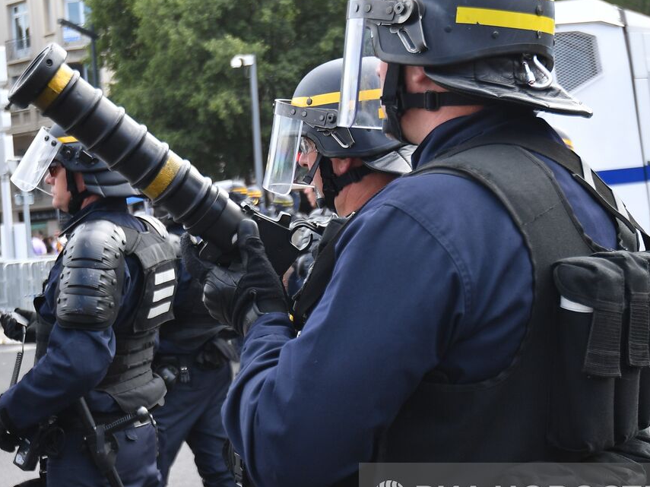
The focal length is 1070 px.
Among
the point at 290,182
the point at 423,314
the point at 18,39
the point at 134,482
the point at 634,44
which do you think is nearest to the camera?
the point at 423,314

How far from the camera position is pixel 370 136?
9.37ft

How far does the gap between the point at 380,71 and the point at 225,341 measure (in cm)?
311

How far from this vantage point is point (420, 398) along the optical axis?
169 cm

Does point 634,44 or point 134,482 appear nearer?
point 134,482

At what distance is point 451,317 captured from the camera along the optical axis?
63.7 inches

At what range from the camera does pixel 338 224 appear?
220 centimetres

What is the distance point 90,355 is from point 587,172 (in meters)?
1.95

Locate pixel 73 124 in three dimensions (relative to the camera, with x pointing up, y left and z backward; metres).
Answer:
(0.25, 0.54, -2.32)

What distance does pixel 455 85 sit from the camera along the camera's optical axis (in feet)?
6.05

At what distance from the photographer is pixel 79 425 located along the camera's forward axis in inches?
140

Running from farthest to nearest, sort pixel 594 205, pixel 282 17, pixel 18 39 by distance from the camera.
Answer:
pixel 18 39, pixel 282 17, pixel 594 205

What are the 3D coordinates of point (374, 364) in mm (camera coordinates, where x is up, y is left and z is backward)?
(-181, -74, -1597)

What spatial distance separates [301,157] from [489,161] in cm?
132

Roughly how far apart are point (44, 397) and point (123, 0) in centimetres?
2867

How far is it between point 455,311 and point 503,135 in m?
0.39

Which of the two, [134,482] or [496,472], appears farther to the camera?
[134,482]

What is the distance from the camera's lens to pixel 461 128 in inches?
73.7

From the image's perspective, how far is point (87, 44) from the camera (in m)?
38.5

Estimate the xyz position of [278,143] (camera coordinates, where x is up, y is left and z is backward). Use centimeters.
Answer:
(29, 13, -306)

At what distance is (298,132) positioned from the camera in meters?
3.04

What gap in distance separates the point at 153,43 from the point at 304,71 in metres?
4.05
